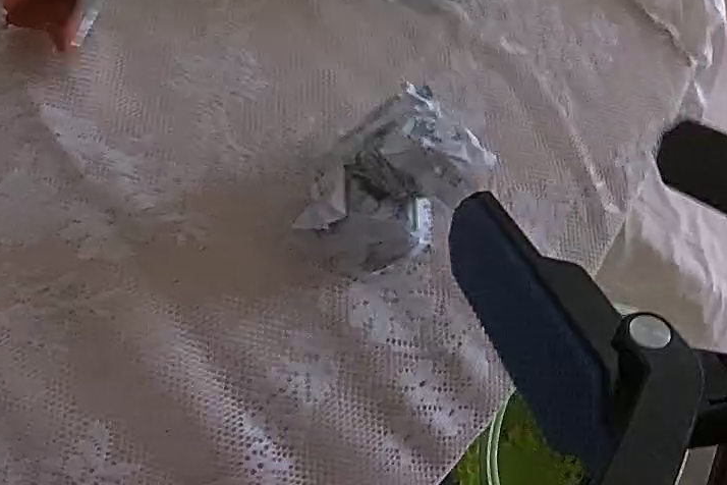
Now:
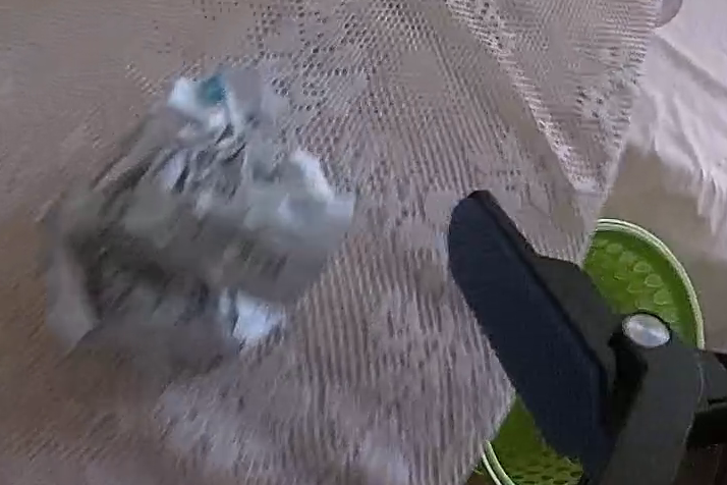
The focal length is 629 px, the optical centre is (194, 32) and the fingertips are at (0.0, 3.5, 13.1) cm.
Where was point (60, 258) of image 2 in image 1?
[334, 171]
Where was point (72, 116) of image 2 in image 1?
[303, 113]
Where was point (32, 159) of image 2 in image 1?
[276, 133]
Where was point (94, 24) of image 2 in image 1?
[321, 56]
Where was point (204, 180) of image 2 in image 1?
[424, 133]
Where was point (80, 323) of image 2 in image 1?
[335, 215]
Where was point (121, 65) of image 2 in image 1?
[336, 86]
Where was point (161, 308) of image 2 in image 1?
[380, 210]
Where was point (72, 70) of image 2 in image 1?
[306, 82]
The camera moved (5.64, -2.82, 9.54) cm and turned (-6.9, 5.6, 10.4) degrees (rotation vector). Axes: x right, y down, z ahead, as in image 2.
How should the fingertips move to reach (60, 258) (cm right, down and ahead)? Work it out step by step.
In image 1: (334, 171)
Lens distortion: too large to triangulate
Depth ≈ 11.1 cm
Right of the camera ≈ -2.5 cm
Down from the camera ≈ 4.2 cm
Offset = (right, down, depth) − fingertips = (-2.5, 4.2, 11.1) − (0.0, 3.5, 13.1) = (-2.5, 0.7, -2.0) cm
If I closed now, would that point be between the fingertips? maybe
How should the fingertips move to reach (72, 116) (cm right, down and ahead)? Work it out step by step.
In image 1: (303, 113)
Lens distortion: small
Without the rotation = (303, 113) rotated by (6.9, -5.6, -10.4) degrees = (246, 22)
Parallax in x = 246 − 72 = 174 px
Pixels from centre = 246 − 194 = 52 px
Depth = (focal length × move right − pixels from centre × move ahead) / parallax = (629 × 5.64 − 52 × 9.54) / 174 = (3547.56 − 496.08) / 174 = 3051.48 / 174 = 17.5 cm
Right of the camera = (x − centre x) × depth / focal length = (72 − 194) × 17.5 / 629 = -3.4 cm
Down from the camera = (y − centre y) × depth / focal length = (116 − 32) × 17.5 / 629 = 2.3 cm
Offset = (right, down, depth) − fingertips = (-3.4, 2.3, 17.5) − (0.0, 3.5, 13.1) = (-3.4, -1.2, 4.4) cm
If I closed now, would that point be between the fingertips? no
